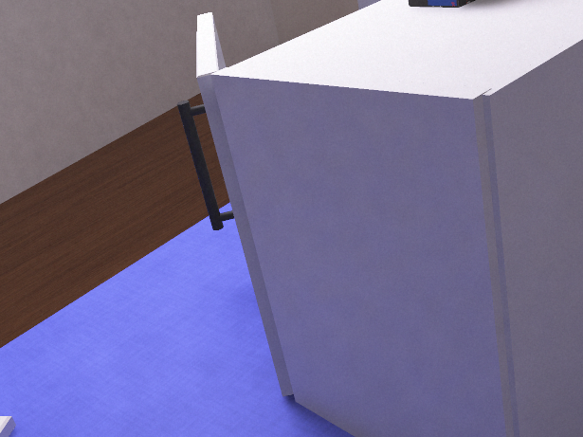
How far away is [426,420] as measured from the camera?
1.424ft

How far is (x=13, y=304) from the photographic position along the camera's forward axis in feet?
8.199

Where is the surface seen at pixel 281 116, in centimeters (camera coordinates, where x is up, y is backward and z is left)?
(5.7, -40.5, 0.6)

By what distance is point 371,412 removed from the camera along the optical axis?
477 millimetres

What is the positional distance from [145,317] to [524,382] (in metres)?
0.416

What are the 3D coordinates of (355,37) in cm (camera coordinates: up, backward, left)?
(10.9, -44.3, -3.8)

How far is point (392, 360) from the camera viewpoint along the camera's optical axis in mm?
432

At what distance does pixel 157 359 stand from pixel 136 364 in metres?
0.019

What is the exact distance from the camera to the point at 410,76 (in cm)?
35.1

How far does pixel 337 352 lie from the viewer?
474mm

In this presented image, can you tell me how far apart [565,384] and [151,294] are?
0.442 m

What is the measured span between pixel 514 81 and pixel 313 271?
18.3 cm

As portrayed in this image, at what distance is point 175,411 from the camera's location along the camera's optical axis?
1.860ft

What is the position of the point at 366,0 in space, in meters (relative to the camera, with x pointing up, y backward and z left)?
(0.220, -0.742, -0.075)

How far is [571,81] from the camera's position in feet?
1.138

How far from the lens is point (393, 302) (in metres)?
0.406
